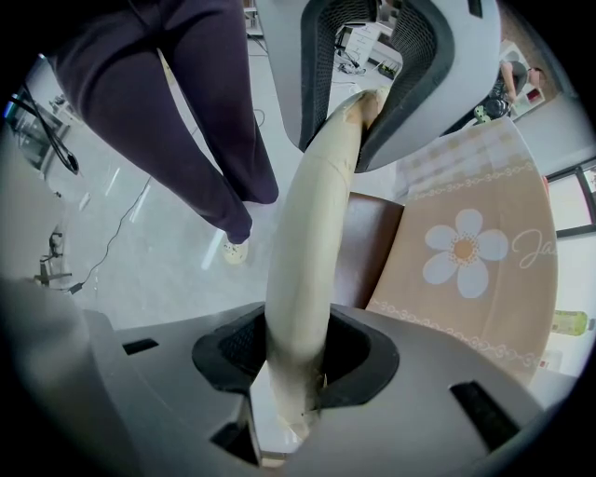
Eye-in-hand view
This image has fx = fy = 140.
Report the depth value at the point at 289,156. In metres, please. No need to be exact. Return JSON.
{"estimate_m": 0.77}

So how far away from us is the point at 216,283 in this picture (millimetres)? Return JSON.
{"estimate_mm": 671}

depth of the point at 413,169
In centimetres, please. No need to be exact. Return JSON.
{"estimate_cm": 39}

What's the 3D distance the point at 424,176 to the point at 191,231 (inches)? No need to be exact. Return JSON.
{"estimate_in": 43}

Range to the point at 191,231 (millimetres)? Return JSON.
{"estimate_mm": 691}

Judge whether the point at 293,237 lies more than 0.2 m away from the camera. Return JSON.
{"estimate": false}

